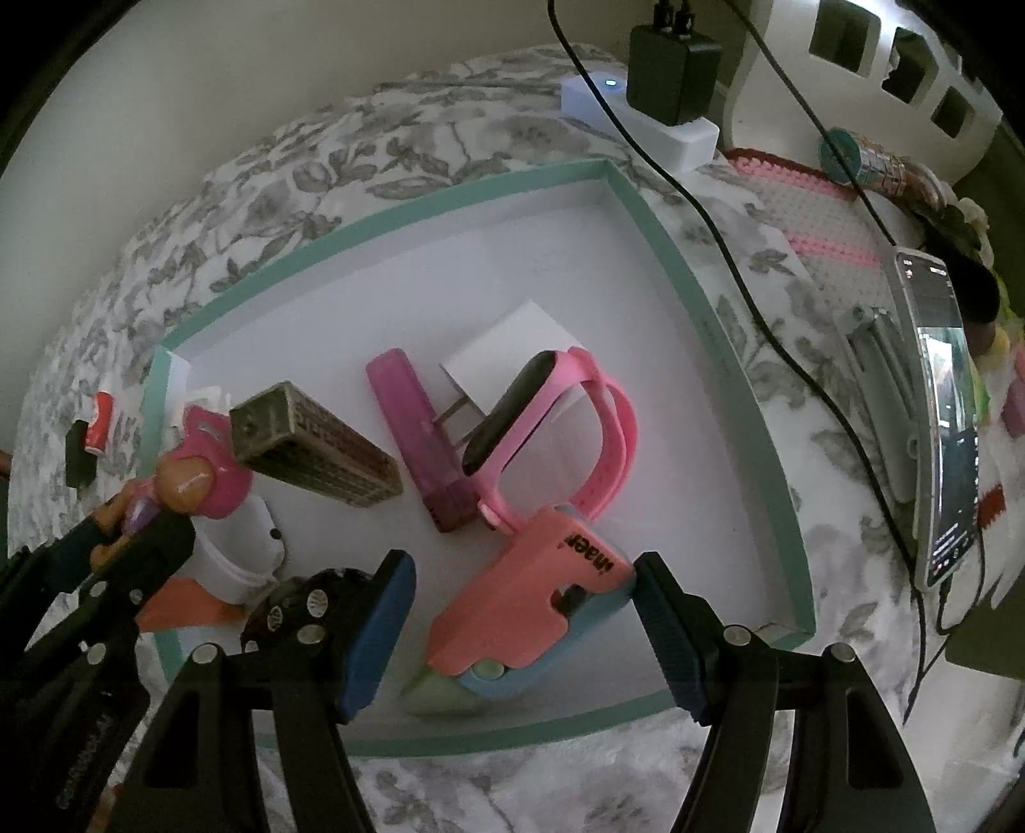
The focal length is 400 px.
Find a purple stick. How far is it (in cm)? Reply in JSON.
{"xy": [416, 423], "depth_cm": 15.1}
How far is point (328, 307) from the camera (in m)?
0.182
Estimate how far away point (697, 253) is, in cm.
17.1
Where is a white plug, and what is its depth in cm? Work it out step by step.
Pixel: (513, 346)
Endpoints: (460, 390), (556, 321)
Span in the image = sqrt((556 - 460)**2 + (390 - 321)**2) = 118 px
Real span ~ 4.2 cm
Depth = focal length * real span / span in the image = 400 * 4.2 / 118 = 14.2 cm
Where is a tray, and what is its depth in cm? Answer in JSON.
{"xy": [683, 416], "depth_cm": 14.9}
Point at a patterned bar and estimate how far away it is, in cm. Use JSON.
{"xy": [314, 441], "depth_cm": 8.7}
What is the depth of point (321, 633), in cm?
7.4
